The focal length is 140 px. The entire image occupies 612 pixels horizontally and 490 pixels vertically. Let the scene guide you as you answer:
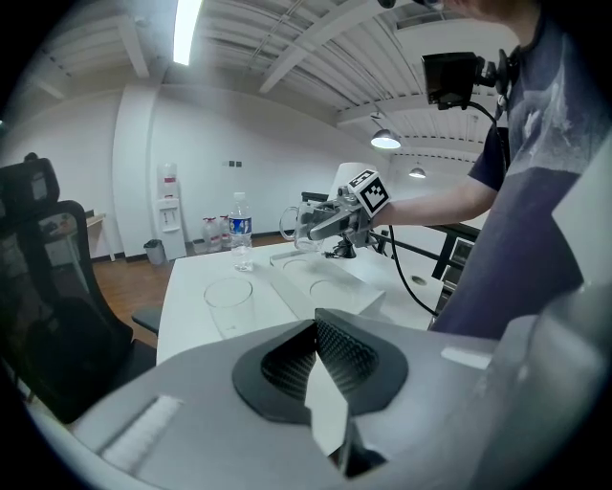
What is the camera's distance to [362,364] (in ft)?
0.201

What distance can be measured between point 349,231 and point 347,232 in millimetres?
21

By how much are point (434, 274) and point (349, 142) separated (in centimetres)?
356.3

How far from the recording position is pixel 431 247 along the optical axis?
299.0cm

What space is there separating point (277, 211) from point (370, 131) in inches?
128.82

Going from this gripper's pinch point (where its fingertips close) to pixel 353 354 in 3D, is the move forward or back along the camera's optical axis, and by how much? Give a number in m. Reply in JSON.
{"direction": "back", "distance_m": 0.042}

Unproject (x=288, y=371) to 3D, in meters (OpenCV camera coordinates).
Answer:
(-0.014, 0.080, 0.071)

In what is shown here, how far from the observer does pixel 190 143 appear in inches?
59.39

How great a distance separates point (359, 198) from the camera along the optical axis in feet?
0.836

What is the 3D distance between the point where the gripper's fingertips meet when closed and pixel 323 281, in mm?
183

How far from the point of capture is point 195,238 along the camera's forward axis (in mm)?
2006

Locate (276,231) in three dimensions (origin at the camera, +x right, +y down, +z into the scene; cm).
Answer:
(-66.7, -22.2, 283.7)

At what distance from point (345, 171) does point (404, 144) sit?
4175 millimetres

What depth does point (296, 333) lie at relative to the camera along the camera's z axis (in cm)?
8.3

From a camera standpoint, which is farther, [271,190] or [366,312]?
[271,190]

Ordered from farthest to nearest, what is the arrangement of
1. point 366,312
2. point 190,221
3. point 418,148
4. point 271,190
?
1. point 418,148
2. point 271,190
3. point 190,221
4. point 366,312

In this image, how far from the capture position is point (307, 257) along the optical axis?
1.263ft

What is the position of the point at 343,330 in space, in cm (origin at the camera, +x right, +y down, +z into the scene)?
(2.0, 5.3, 7.8)

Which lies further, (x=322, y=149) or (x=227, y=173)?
(x=322, y=149)

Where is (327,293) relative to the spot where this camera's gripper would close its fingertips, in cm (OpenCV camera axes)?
(2.4, 4.1, 14.7)

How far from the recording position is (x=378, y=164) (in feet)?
12.801

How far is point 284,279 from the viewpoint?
29.9 centimetres

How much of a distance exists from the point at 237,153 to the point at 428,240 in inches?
177.02

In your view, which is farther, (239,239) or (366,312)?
(239,239)

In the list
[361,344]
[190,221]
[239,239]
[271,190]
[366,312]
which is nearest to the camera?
[361,344]

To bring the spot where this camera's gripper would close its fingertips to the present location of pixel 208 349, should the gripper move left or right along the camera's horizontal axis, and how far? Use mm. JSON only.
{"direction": "left", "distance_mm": 63}

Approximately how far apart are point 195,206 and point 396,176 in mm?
5370
